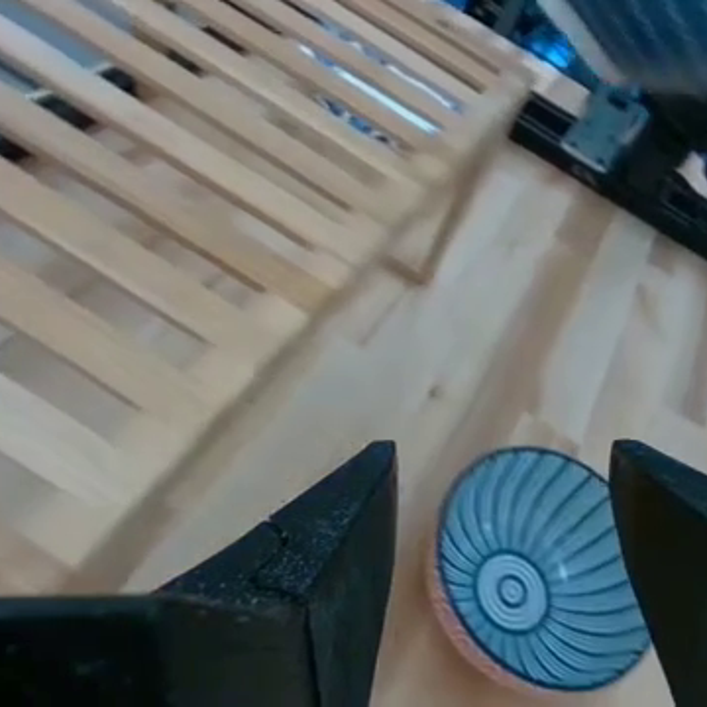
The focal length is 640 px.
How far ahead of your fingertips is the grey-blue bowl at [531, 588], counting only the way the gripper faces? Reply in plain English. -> About 7.3 inches, forward only.
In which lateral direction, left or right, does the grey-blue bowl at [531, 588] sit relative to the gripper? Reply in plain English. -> Right, that's it.
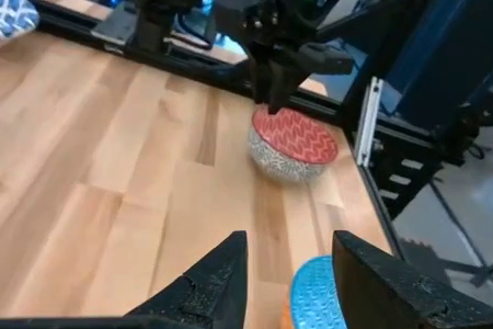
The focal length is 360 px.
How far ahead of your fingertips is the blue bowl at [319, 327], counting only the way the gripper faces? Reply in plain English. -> About 4.1 inches, forward only.
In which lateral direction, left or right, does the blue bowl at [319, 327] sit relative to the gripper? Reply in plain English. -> Right, that's it.
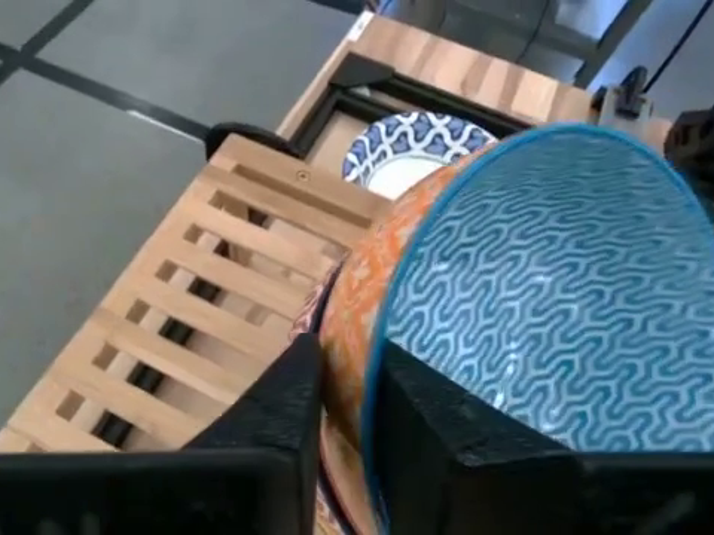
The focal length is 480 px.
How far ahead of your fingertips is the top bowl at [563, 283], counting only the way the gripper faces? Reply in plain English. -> About 1.5 inches, forward only.
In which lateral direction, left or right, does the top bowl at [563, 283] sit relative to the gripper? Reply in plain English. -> Right, that's it.
